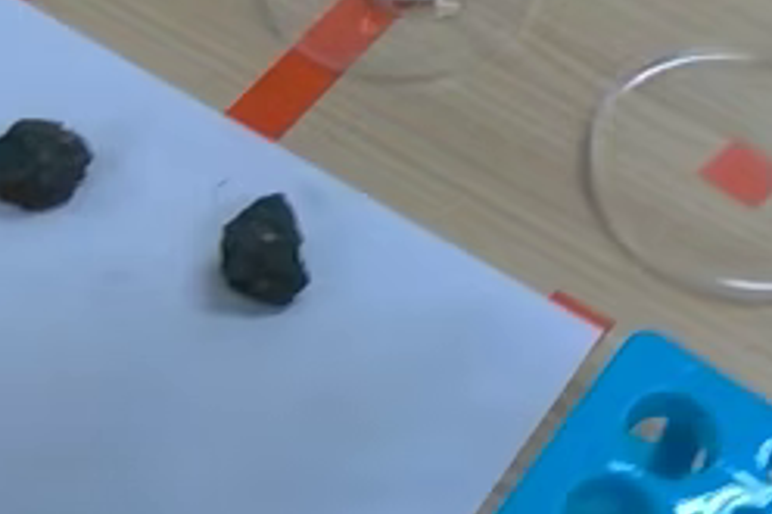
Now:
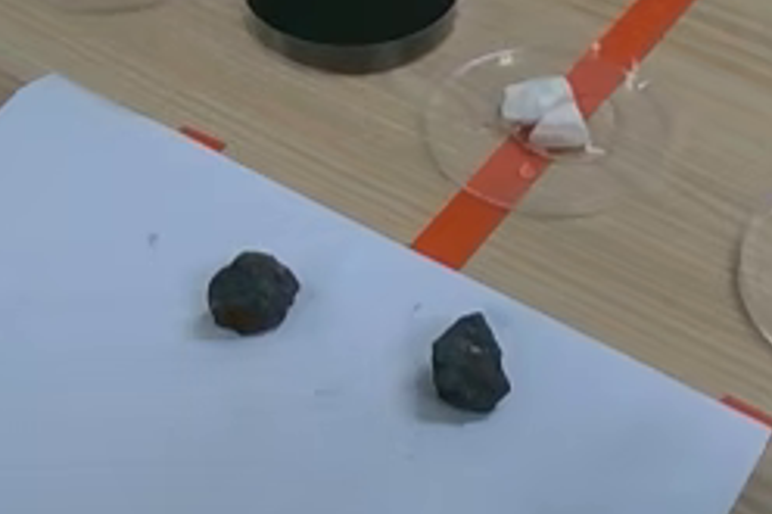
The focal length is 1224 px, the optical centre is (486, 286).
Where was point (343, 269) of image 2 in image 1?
[147, 137]
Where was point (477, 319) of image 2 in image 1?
[277, 201]
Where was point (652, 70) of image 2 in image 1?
out of view
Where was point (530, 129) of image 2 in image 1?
out of view
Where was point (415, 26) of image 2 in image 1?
out of view
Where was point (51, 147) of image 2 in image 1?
out of view
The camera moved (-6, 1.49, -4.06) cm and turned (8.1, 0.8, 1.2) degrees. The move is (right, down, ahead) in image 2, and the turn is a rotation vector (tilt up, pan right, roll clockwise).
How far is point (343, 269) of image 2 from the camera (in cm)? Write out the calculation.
In image 1: (147, 137)
Lens distortion: small
Corrected for the turn = (147, 137) rotated by (-8.1, -0.8, -1.2) degrees = (130, 318)
Shift in x = 130 - 343 = -213 px
Pixels from centre = 130 - 486 = -356 px
Depth = (focal length · move right - pixels from centre · move ahead) / shift = (1224 · (-6) - (-356) · (-4.06)) / (-213) = (-7344 - 1445.36) / (-213) = -8789.36 / (-213) = 41.3 cm
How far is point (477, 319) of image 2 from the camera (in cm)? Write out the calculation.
In image 1: (277, 201)
Lens distortion: small
Corrected for the turn = (277, 201) rotated by (-8.1, -0.8, -1.2) degrees = (259, 379)
Shift in x = 259 - 477 = -218 px
Pixels from centre = 259 - 486 = -227 px
Depth = (focal length · move right - pixels from centre · move ahead) / shift = (1224 · (-6) - (-227) · (-4.06)) / (-218) = (-7344 - 921.62) / (-218) = -8265.62 / (-218) = 37.9 cm
